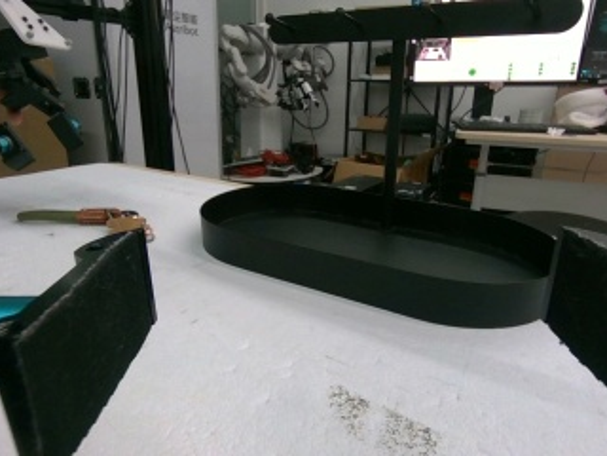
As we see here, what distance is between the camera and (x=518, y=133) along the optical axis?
50.93 inches

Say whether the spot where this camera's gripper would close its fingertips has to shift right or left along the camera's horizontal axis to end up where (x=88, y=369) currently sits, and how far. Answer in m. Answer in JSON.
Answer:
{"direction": "left", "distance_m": 0.043}

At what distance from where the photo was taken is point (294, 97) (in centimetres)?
305.7

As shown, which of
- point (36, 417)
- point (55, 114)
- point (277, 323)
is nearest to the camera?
point (36, 417)

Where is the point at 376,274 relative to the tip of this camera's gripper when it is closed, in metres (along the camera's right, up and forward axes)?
(0.037, -0.023, 0.144)

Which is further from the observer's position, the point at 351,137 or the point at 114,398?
the point at 351,137

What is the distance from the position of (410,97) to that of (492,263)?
10.028 ft

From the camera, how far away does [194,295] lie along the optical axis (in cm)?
27.7

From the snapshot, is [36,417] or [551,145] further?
[551,145]

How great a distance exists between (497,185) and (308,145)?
1.88 m

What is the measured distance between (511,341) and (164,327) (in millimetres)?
199

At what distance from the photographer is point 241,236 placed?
12.13 inches

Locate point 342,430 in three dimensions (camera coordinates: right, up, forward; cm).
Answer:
(1.6, -8.4, 17.1)

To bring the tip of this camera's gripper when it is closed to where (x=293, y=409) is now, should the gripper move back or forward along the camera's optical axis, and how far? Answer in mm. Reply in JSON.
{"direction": "forward", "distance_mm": 69}

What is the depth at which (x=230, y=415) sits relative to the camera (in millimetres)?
178

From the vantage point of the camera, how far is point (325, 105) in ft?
10.98

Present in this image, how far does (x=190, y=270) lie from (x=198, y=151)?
7.457 feet

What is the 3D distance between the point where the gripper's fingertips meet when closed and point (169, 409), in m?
0.12

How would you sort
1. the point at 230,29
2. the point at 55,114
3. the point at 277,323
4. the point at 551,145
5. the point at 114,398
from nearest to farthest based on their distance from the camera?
the point at 114,398
the point at 277,323
the point at 55,114
the point at 551,145
the point at 230,29

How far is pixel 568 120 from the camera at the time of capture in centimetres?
148.7

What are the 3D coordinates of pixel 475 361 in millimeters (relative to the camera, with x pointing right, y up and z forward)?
(89, -70, 214)

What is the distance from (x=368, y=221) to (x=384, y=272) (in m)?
0.17

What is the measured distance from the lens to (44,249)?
13.73 inches

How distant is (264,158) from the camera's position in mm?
3057

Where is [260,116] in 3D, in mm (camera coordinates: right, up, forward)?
(-319, 829, 3078)

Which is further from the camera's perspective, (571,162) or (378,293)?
(571,162)

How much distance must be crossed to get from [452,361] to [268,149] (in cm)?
312.1
